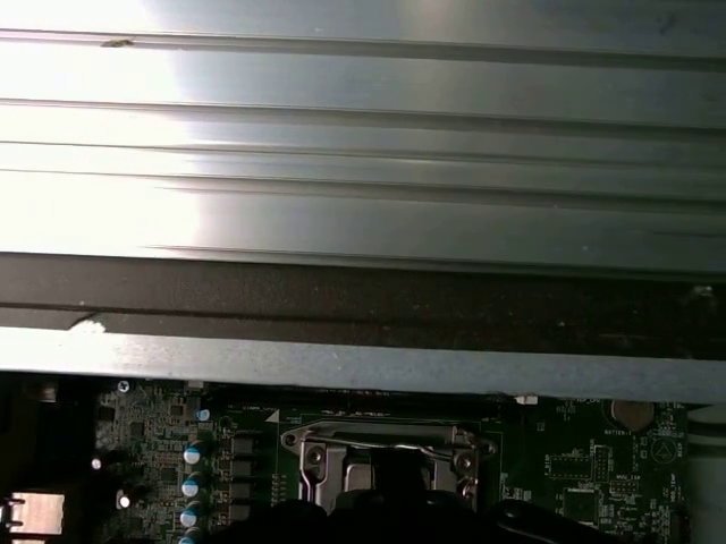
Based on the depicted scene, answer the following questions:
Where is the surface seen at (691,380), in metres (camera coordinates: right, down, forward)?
(0.050, 0.016, 0.068)

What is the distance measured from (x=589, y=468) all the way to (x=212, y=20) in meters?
0.305

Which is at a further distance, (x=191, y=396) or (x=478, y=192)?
(x=478, y=192)

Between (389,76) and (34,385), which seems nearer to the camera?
(34,385)

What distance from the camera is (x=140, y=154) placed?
0.251 metres

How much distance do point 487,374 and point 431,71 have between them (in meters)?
0.221

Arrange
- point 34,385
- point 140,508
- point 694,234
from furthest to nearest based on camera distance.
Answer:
point 694,234 → point 140,508 → point 34,385

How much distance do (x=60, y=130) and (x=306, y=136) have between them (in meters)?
0.139

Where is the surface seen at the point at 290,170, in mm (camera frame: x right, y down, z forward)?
(-40, -60, 249)

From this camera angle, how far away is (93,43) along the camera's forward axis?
0.814ft

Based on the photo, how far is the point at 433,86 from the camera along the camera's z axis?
0.247m

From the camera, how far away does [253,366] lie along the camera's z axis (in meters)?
0.069

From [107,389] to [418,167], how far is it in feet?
0.641

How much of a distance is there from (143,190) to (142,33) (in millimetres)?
87

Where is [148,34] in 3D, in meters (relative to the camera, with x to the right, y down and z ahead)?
(-0.120, -0.136, 0.247)

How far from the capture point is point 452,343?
0.068m

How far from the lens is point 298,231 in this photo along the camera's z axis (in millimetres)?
251

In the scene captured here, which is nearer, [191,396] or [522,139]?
[191,396]

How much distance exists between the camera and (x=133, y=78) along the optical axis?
0.815 feet

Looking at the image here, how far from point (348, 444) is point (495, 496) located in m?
0.075

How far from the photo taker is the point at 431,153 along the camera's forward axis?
248 millimetres

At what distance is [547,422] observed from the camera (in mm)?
214

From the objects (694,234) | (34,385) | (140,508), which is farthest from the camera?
(694,234)
